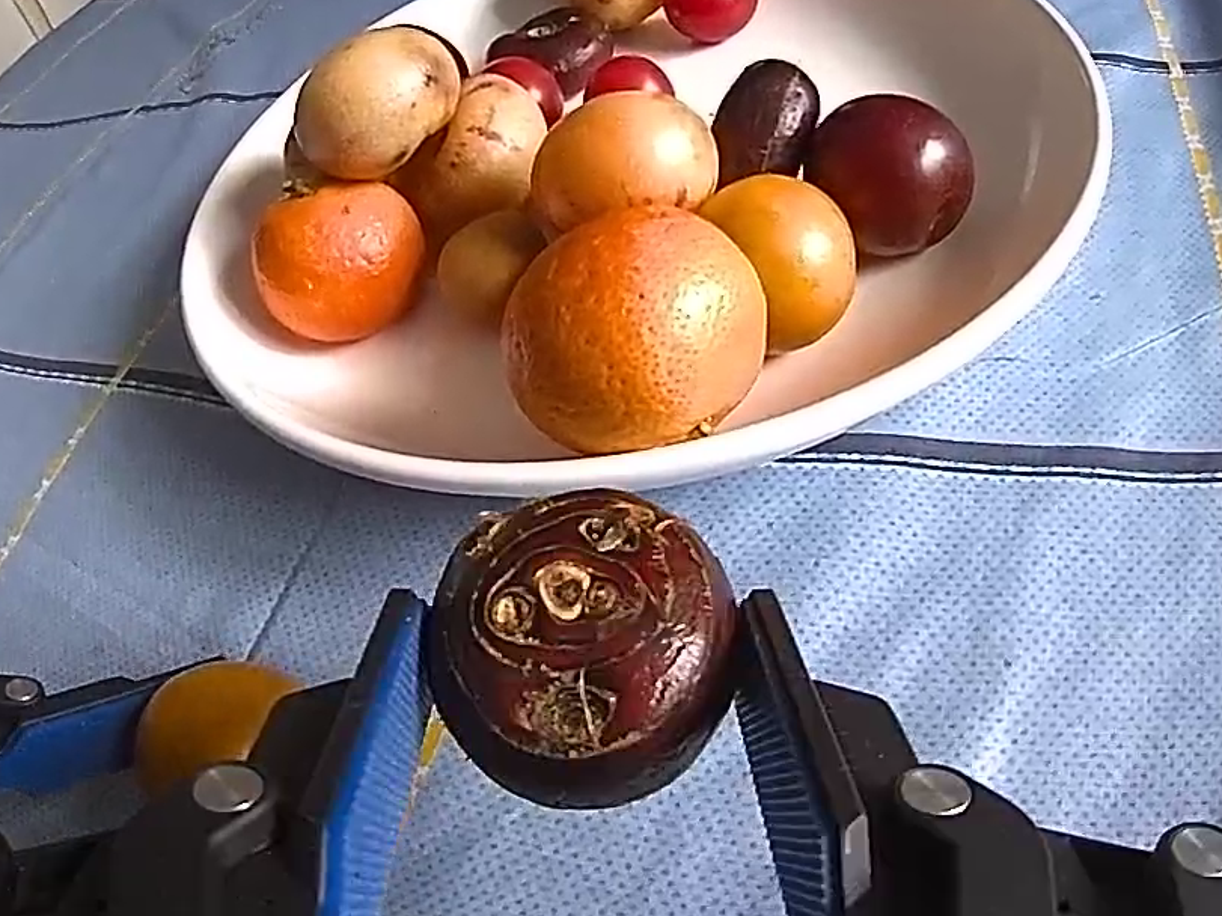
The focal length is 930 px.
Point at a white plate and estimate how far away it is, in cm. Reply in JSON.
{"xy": [868, 9], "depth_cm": 28.3}
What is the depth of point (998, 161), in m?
0.22
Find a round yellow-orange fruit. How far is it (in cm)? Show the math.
Pixel: (635, 329)
Edges: (501, 345), (764, 312)
Apparent span = sqrt((764 - 501)**2 + (345 - 312)**2) = 265 px
True span ~ 4.6 cm
Depth = focal length * true span / apparent span = 930 * 4.6 / 265 = 16.1 cm
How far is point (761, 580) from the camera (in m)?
0.18
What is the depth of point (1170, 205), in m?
0.21
